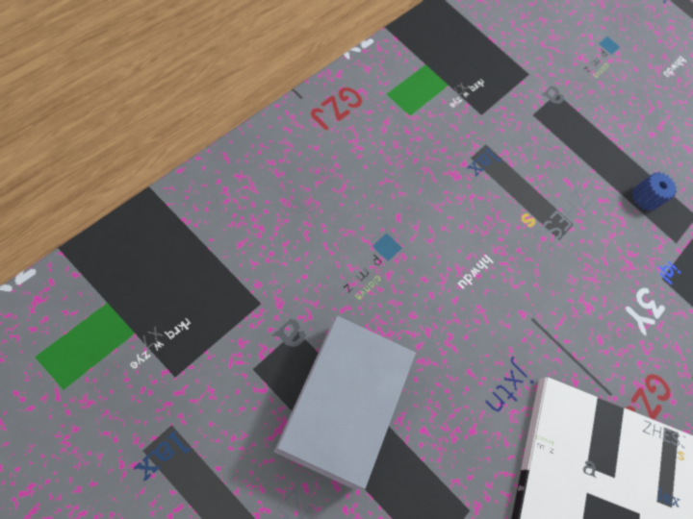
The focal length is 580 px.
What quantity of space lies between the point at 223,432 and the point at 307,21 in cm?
113.1

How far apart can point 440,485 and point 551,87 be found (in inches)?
13.46

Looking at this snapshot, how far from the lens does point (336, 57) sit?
49.61 inches

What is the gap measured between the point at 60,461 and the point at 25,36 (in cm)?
108.3

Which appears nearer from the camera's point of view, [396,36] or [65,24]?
[396,36]

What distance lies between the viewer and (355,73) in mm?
462

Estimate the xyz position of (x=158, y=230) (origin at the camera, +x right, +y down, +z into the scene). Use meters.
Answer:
(-0.124, -0.019, 0.381)

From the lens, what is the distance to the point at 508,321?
0.41 meters

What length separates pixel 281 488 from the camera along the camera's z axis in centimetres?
33.6

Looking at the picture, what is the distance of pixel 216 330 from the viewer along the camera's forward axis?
0.36m

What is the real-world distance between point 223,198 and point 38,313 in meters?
0.14

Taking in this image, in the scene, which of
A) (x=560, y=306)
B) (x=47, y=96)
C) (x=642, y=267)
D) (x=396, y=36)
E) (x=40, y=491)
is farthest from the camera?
(x=47, y=96)

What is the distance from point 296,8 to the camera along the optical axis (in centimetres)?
129.0

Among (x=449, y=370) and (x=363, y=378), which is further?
(x=449, y=370)

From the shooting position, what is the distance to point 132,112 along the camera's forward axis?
1111 mm

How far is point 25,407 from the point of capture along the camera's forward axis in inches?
12.84

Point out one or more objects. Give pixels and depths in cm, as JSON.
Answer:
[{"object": "gear", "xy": [654, 191], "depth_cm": 45.0}, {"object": "block", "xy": [346, 404], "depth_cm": 33.4}]

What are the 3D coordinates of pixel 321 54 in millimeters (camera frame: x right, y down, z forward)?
(-53, -446, 1255)
